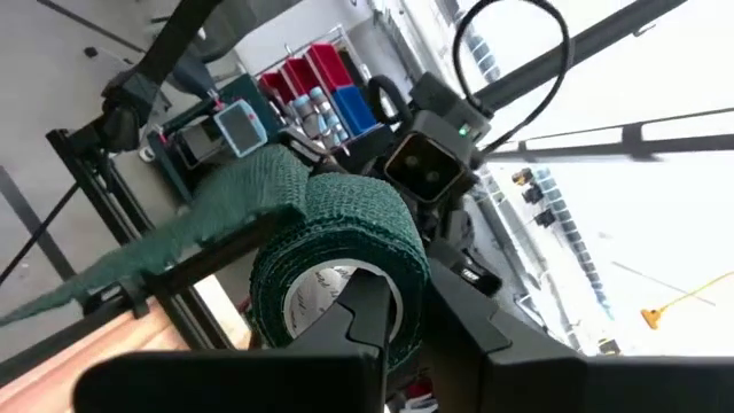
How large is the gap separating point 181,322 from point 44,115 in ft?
5.894

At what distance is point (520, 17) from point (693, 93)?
1.590 metres

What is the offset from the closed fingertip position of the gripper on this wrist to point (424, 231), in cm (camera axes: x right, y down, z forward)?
(2.9, -0.2, 15.7)

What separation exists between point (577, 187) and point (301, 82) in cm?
308.8

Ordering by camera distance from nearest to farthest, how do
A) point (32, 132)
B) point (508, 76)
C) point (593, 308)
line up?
1. point (508, 76)
2. point (32, 132)
3. point (593, 308)

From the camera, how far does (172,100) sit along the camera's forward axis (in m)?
2.780

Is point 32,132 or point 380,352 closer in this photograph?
point 380,352

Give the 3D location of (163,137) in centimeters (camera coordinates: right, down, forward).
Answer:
(-125.9, -43.5, 224.7)

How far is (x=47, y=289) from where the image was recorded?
1298 mm

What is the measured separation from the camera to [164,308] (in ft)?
1.870

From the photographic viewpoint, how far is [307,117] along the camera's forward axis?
7.546ft

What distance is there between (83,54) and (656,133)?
123.97 inches

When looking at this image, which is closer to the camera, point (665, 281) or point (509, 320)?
point (509, 320)

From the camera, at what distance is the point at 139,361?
0.034 meters

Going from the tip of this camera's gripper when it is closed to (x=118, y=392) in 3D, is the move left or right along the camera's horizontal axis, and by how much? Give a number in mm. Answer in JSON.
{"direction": "left", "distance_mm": 34}

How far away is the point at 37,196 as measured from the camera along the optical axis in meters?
1.463

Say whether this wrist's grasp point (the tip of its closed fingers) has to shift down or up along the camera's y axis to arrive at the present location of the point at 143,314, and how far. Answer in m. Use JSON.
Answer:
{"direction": "down", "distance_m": 0.133}

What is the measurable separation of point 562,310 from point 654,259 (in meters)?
1.213

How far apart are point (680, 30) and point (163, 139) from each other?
3057mm

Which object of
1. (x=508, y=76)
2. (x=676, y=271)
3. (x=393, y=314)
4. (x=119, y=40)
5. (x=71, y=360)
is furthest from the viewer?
(x=676, y=271)

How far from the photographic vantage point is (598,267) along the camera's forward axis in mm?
3994

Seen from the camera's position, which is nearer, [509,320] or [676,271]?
[509,320]

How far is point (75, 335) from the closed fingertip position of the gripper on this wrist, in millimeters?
483

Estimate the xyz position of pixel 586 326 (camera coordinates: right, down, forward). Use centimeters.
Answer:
(247.8, 134.7, 418.9)

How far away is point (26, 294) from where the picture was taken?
1.233 m

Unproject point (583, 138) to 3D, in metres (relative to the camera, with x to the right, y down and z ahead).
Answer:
(1.204, -0.395, 2.070)

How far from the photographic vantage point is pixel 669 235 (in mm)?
3049
